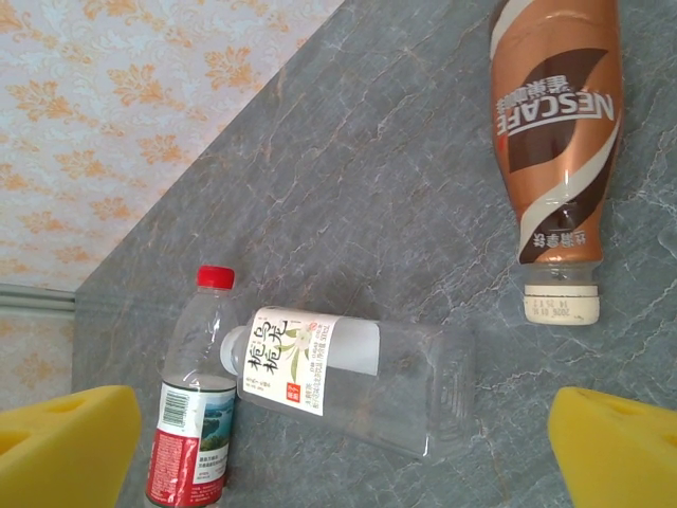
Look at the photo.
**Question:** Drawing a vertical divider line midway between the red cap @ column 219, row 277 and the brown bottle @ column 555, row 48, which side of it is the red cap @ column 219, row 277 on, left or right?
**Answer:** Left

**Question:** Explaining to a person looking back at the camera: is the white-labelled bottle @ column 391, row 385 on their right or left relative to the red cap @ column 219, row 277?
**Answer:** Left

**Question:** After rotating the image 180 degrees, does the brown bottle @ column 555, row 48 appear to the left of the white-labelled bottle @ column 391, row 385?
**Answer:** Yes

